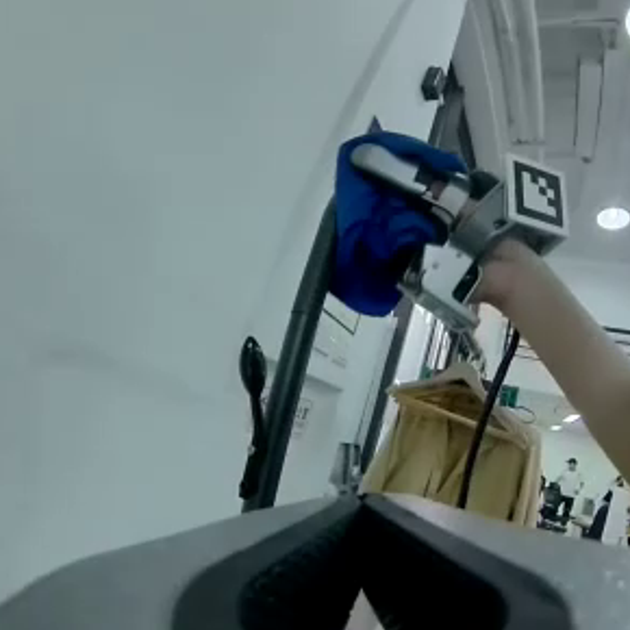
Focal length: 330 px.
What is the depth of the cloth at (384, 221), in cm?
30.1
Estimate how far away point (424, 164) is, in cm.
24.5
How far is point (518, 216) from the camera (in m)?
0.236
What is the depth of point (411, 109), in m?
1.179
